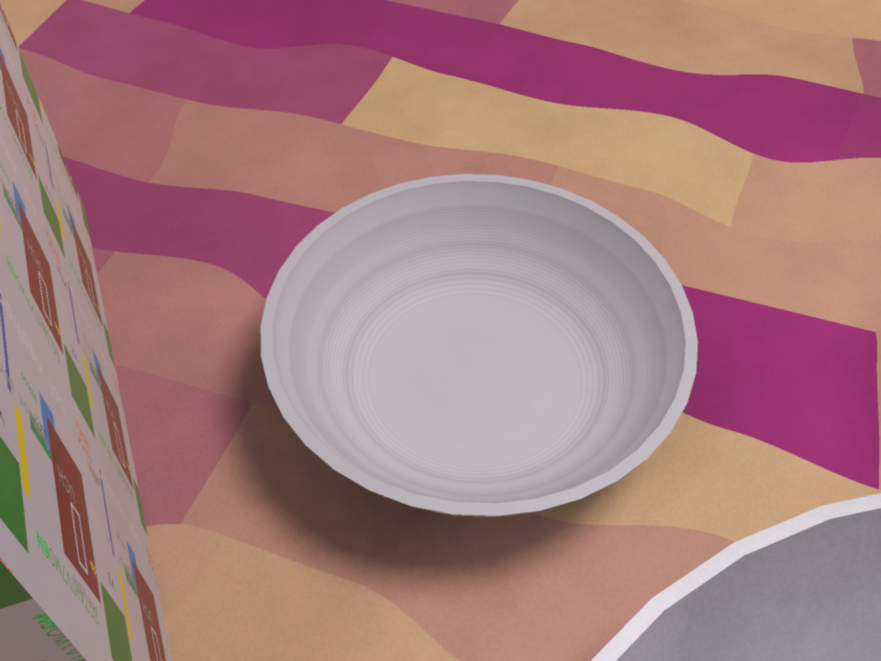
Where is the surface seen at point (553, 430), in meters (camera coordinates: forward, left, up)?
(0.243, -0.030, -0.027)

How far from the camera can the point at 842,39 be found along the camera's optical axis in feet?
1.19

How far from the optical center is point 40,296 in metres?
0.18

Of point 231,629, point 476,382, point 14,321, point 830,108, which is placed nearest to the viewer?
point 14,321

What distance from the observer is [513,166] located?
0.32 meters

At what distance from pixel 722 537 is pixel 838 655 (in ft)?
0.13

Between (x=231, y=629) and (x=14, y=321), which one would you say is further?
(x=231, y=629)

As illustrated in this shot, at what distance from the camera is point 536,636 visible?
0.21m

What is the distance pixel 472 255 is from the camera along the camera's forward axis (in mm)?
274

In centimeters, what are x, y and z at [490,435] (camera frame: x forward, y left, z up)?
(24.2, -1.3, -2.8)

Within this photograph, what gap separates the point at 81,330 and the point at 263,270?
3.02 inches

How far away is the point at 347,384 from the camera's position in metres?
0.25

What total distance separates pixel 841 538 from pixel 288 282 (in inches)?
5.76

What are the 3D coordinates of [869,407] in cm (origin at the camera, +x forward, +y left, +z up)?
(25.3, -11.9, -2.1)

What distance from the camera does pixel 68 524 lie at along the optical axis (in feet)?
0.47

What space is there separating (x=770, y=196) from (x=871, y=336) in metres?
0.06

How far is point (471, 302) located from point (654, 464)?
7.1 centimetres

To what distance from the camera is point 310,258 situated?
253 millimetres

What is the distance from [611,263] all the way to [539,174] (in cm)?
6.4

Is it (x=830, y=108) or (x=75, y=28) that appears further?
(x=75, y=28)

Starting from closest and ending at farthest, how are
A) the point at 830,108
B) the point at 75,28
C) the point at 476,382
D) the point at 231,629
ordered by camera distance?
the point at 231,629 < the point at 476,382 < the point at 830,108 < the point at 75,28

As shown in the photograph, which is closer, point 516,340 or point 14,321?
point 14,321

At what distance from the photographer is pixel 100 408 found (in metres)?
0.21
